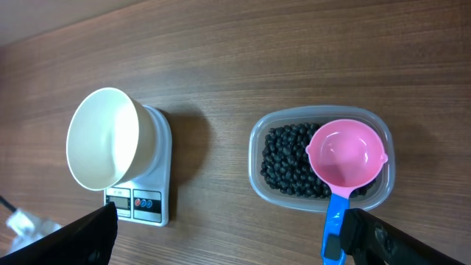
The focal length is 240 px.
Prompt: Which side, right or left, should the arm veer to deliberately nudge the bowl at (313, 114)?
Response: Right

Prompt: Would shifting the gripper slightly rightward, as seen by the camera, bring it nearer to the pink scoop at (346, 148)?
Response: Yes

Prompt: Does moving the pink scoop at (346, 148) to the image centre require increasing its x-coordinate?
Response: No

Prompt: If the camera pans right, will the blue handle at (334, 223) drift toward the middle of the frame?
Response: Yes

